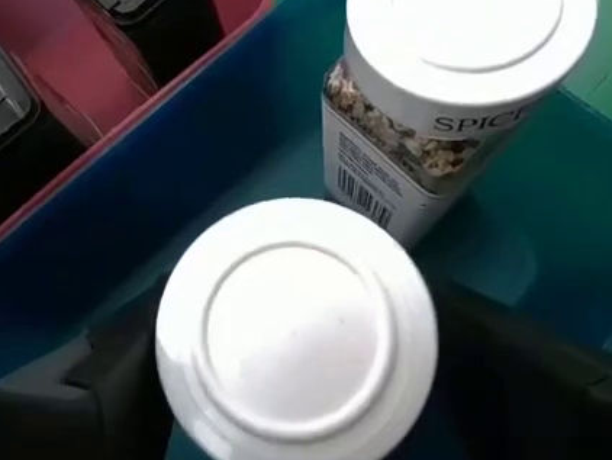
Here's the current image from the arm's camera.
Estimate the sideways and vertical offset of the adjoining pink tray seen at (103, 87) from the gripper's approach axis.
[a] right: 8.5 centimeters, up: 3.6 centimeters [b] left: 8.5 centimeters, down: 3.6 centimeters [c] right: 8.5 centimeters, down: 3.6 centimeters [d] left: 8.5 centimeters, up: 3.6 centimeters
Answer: [d] left: 8.5 centimeters, up: 3.6 centimeters
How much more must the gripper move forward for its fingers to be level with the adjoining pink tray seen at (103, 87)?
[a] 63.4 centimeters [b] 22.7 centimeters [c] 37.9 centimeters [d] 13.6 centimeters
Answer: [d] 13.6 centimeters
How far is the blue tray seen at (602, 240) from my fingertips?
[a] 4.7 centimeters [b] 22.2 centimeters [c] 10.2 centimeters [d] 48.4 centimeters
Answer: [c] 10.2 centimeters
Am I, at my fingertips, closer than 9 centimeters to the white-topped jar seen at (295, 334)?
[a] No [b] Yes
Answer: [b] Yes
